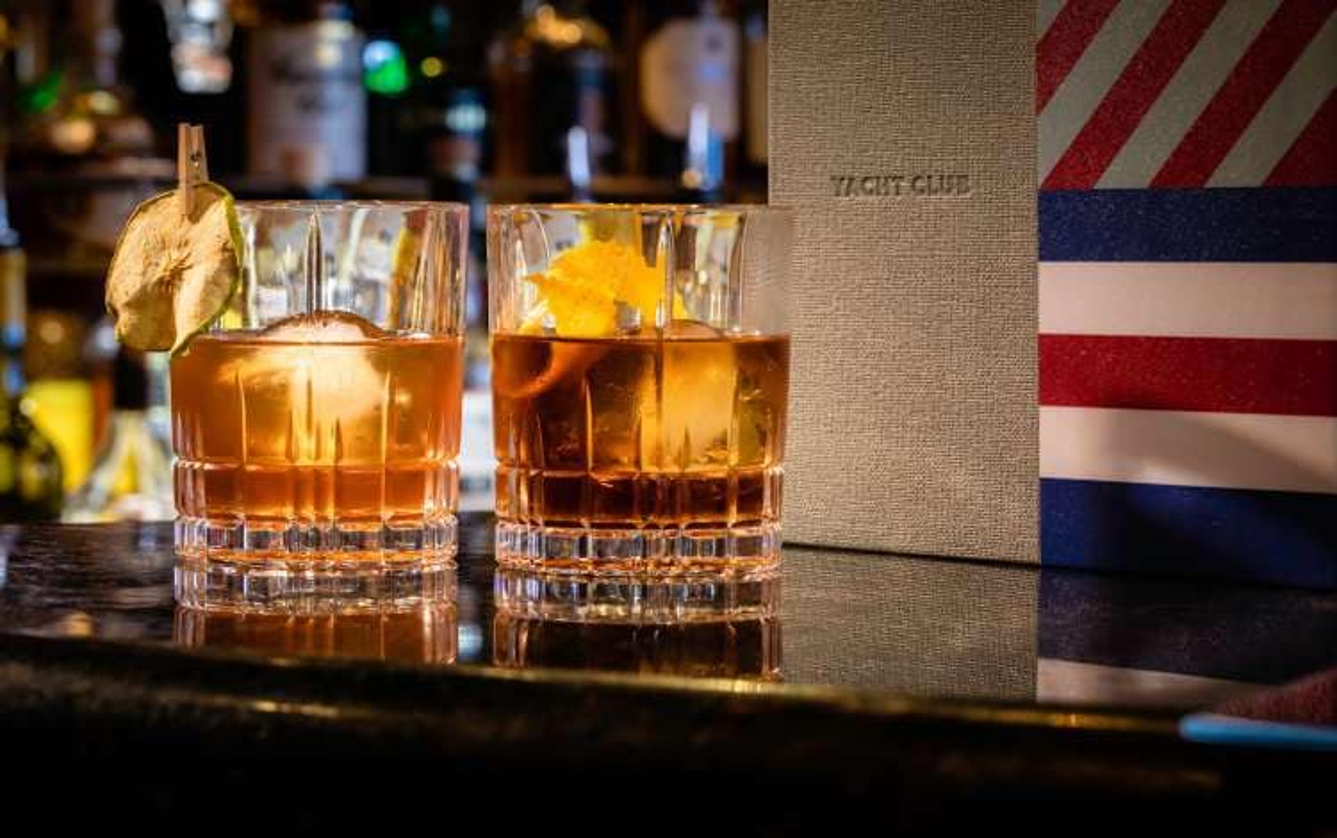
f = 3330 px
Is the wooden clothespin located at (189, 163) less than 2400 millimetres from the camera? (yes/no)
Yes.

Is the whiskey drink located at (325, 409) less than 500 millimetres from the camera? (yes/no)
No.

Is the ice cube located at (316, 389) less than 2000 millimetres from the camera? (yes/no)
Yes.

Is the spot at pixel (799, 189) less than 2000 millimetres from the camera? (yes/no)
Yes.

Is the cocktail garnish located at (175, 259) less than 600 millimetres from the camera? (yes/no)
No.

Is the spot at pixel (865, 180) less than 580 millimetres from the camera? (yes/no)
No.

